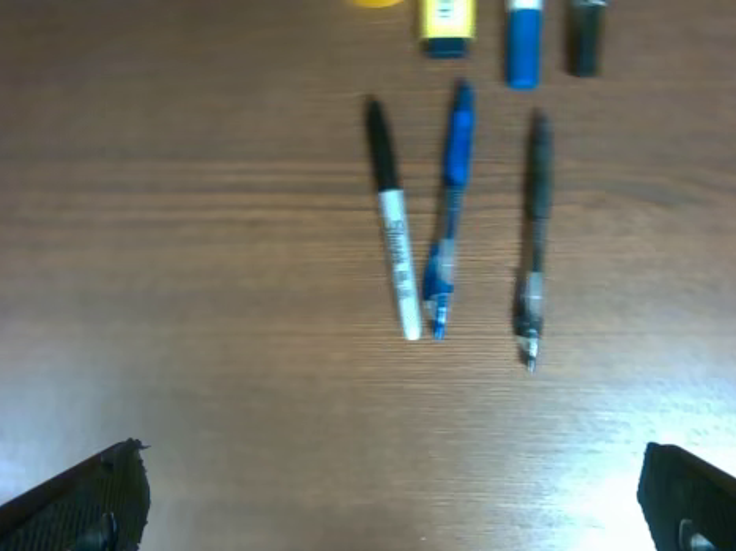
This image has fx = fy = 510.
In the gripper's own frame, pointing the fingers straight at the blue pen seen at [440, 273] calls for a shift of 22 mm to the right and 47 mm down.
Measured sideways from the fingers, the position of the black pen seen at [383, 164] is 10 mm to the left.
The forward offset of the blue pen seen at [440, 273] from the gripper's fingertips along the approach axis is 199 mm.
